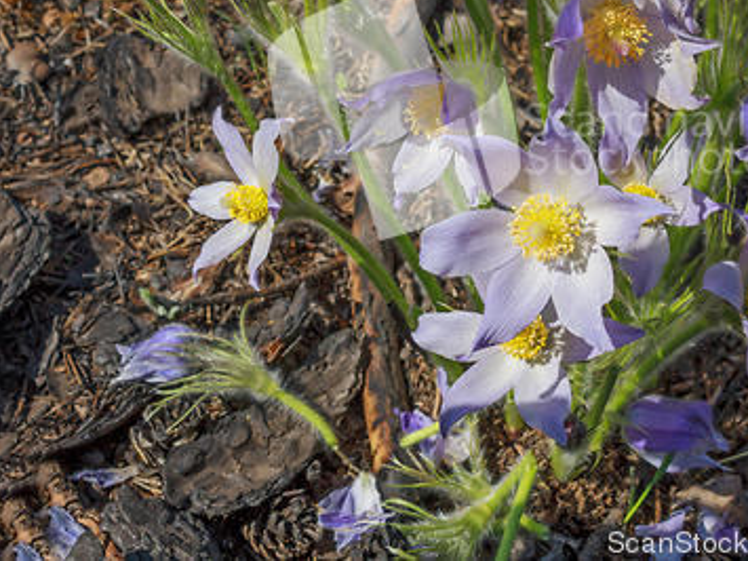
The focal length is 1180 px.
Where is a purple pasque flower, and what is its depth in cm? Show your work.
Position in the image: (538, 235)
Opposite edges: (513, 338), (555, 121)
Span in pixels = √((555 - 513)² + (338 - 121)²) = 221 px
True span ≈ 5.6 cm
Depth = focal length · true span / span in pixels = 1180 · 5.6 / 221 = 29.9 cm
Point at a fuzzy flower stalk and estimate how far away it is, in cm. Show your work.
Position in the image: (213, 372)
Opposite edges: (119, 346), (333, 429)
Span in pixels = √((333 - 119)² + (429 - 346)²) = 230 px
True span ≈ 7.3 cm
Depth = focal length · true span / span in pixels = 1180 · 7.3 / 230 = 37.5 cm
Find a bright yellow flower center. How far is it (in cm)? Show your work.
Position in the image: (546, 228)
Opposite edges: (513, 235), (582, 220)
Span in pixels = √((582 - 513)² + (235 - 220)²) = 71 px
True span ≈ 1.8 cm
Depth = focal length · true span / span in pixels = 1180 · 1.8 / 71 = 29.9 cm
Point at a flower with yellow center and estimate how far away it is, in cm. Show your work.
Position in the image: (241, 197)
Opposite edges: (251, 285), (266, 119)
Span in pixels = √((266 - 251)² + (285 - 119)²) = 167 px
True span ≈ 4.7 cm
Depth = focal length · true span / span in pixels = 1180 · 4.7 / 167 = 33.2 cm
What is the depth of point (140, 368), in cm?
37.4
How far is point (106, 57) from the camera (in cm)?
45.3
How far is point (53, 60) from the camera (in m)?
0.467
